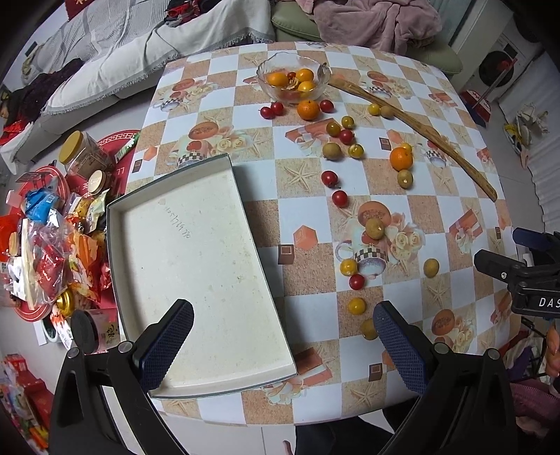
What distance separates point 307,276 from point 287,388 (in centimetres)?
15.4

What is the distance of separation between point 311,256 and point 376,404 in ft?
0.794

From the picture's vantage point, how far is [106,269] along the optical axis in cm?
38.3

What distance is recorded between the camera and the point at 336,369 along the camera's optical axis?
0.240 meters

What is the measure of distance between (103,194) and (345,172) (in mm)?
565

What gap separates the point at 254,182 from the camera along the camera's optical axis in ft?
0.965

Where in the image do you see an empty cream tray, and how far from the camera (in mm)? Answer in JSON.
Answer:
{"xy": [196, 265], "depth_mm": 265}

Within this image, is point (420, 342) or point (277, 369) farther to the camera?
point (277, 369)

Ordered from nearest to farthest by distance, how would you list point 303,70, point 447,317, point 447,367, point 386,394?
point 447,367 → point 386,394 → point 447,317 → point 303,70

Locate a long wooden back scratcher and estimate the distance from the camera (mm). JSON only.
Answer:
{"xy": [416, 129], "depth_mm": 312}

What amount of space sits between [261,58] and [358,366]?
59.5cm

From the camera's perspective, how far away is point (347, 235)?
27.8 centimetres

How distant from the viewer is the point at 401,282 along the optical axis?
26.4cm

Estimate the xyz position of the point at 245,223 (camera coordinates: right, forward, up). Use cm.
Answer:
(-4.8, 27.8, 2.0)

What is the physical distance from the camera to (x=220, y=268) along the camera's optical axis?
0.265 metres

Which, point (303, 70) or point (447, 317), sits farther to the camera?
point (303, 70)

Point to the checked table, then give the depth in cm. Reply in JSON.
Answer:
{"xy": [308, 273], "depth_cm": 26.9}

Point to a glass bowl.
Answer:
(293,81)

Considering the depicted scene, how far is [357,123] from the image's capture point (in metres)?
0.317

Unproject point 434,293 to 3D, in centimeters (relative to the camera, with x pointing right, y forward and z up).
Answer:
(23.0, 25.9, -8.2)

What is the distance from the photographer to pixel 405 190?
0.292 metres
